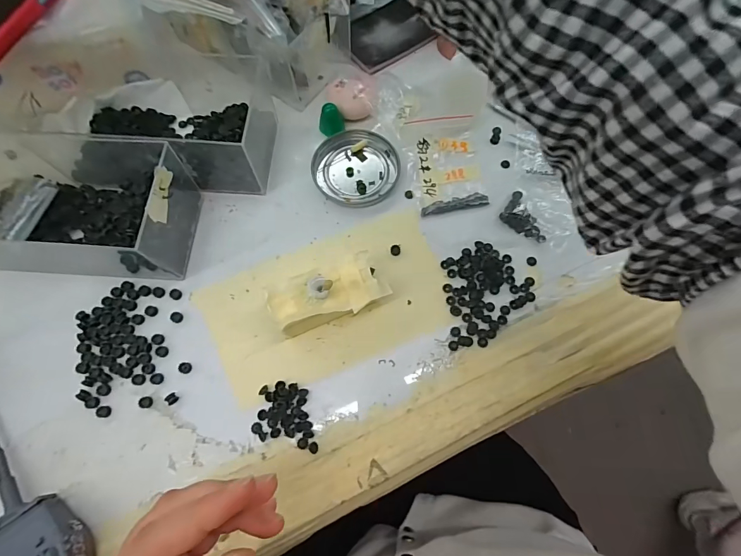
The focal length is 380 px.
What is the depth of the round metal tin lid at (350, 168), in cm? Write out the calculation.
Opposite edges: (310, 168), (400, 168)
Actual size ≈ 8.3 cm
Size in the image = 400 − 310 = 90 px
Depth = focal length × actual size ÷ size in the image = 380 × 8.3 ÷ 90 = 35.0 cm
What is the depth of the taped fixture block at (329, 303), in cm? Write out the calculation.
Opposite edges: (271, 316), (378, 277)
Actual size ≈ 8.9 cm
Size in the image = √((378 − 271)² + (316 − 277)²) = 114 px
Depth = focal length × actual size ÷ size in the image = 380 × 8.9 ÷ 114 = 29.7 cm
